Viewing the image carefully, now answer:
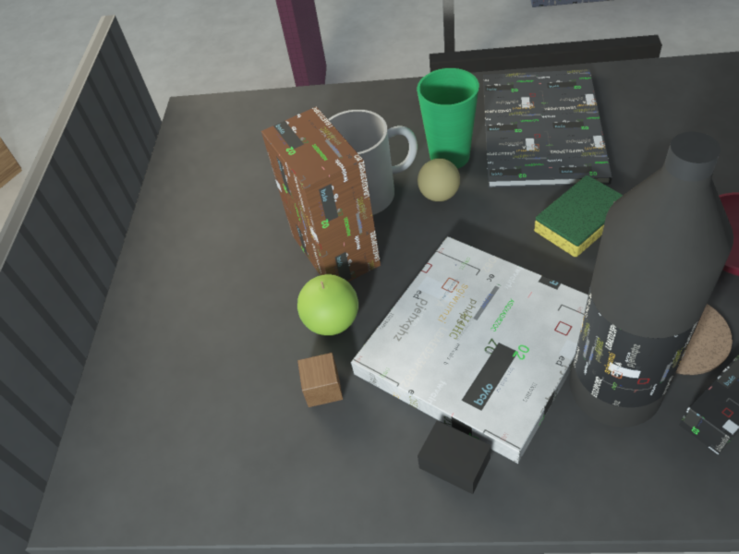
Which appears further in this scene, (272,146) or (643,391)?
(272,146)

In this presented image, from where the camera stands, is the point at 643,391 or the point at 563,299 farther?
the point at 563,299

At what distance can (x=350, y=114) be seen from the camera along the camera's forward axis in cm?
84.0

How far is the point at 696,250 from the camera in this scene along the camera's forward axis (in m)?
0.472

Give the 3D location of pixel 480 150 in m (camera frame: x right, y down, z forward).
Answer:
(0.147, -0.166, 0.918)

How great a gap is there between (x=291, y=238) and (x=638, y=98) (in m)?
0.510

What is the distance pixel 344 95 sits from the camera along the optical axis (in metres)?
1.023

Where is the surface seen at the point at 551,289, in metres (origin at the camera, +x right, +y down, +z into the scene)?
(0.192, 0.013, 0.737)

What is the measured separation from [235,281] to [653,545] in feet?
1.693

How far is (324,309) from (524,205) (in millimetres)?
295

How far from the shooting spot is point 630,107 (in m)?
0.937

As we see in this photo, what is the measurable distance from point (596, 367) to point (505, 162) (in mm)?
356

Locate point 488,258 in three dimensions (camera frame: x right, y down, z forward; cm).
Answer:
(13.2, -2.1, 77.3)

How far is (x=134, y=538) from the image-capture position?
0.648 meters

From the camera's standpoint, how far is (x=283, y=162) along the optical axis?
0.706 m

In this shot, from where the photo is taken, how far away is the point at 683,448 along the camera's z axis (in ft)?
2.107

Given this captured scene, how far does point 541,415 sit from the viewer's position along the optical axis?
0.655 metres

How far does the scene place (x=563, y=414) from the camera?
2.219ft

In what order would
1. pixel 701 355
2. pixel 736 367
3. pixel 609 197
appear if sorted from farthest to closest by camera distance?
pixel 609 197
pixel 701 355
pixel 736 367

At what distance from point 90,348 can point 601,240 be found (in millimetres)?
568

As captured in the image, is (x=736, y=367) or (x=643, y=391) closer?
(x=643, y=391)

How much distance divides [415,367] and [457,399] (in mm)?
55

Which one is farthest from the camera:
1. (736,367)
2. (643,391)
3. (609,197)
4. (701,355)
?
(609,197)
